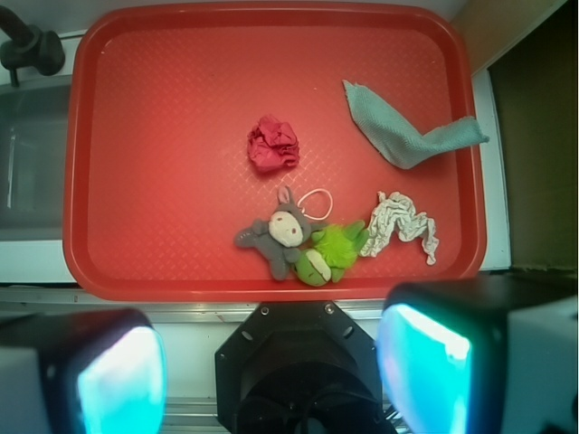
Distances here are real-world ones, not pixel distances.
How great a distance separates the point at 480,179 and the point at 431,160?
0.050 metres

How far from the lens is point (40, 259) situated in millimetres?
287

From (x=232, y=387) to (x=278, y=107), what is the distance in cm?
27.0

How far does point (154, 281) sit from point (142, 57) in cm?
23.2

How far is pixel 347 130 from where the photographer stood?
30.1 cm

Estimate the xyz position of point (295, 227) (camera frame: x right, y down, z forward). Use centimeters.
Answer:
(1.7, 0.5, 25.2)

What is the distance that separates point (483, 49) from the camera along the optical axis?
10.90 inches

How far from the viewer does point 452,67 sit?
0.994 feet

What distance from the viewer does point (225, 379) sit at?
0.262 metres

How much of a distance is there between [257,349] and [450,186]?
0.814ft

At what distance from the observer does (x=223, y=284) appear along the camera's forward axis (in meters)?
0.282

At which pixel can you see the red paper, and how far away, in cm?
(274,144), 26.1 cm

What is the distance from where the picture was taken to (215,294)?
27.3 centimetres

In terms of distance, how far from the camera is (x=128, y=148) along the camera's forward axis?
29.4cm

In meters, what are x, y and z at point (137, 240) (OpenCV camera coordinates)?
(-0.134, 0.019, 0.288)
